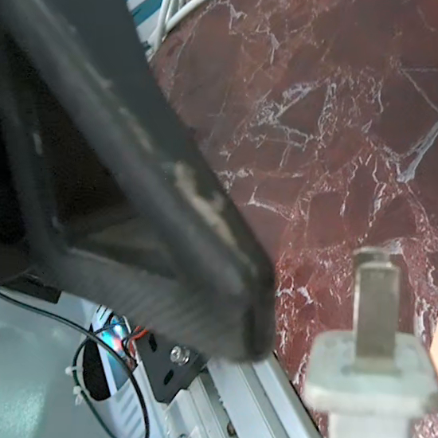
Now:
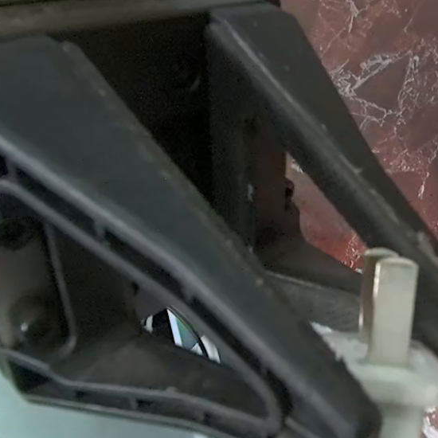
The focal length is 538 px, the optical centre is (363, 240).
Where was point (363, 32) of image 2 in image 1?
[284, 63]
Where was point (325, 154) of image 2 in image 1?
moved
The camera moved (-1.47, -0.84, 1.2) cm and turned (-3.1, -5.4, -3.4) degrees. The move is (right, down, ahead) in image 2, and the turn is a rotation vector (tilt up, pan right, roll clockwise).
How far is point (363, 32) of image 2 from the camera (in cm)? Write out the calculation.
Same point in image 1: (284, 63)
Lens distortion: small, but non-square pixels can throw off triangulation
Estimated depth ≈ 40.5 cm
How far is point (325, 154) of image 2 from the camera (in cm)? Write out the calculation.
Same point in image 1: it moved, so can't triangulate
Estimated depth ≈ 9.8 cm
